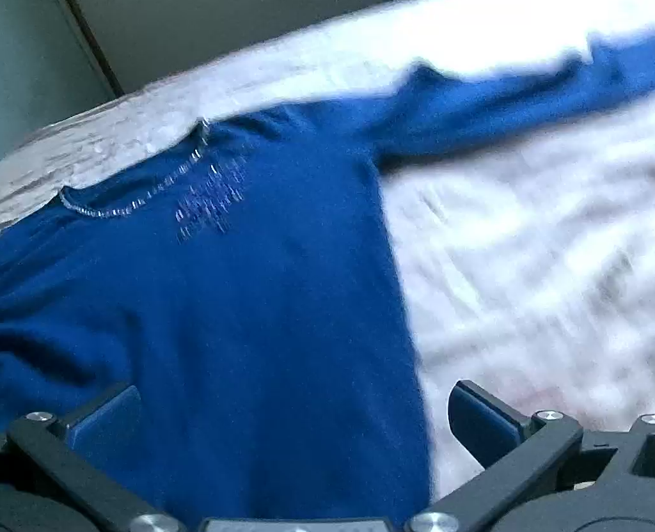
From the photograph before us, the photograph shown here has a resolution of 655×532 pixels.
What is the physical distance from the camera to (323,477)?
0.613 feet

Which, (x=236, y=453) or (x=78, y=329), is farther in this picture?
(x=78, y=329)

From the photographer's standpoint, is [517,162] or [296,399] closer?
[296,399]

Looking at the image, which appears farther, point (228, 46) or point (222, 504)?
point (228, 46)

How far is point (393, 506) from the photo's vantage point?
0.565 feet

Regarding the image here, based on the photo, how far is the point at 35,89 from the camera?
1240 millimetres

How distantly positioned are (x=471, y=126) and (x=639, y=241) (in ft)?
0.545

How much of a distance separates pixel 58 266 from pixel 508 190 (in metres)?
0.355

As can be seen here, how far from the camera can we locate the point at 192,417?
0.218 meters

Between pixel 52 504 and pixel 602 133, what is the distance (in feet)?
1.279

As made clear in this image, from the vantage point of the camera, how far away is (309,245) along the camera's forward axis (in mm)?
291

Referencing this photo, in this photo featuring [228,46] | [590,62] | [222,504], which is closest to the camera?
[222,504]

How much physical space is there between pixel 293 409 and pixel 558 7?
0.641 meters

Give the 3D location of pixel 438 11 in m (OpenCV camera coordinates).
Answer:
(0.177, -0.396, 0.656)

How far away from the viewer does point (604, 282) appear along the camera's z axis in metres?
0.225

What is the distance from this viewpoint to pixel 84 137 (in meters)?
0.741

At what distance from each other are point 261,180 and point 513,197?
0.624 ft

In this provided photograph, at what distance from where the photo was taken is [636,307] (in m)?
0.206

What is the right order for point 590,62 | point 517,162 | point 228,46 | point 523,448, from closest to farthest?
point 523,448 < point 517,162 < point 590,62 < point 228,46

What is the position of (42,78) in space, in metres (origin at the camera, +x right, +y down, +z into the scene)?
(-0.925, -0.625, 1.273)

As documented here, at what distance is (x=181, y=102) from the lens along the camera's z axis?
2.236 feet

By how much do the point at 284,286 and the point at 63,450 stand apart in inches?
7.96

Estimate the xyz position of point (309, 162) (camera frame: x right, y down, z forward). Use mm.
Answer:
(-13, -82, 370)
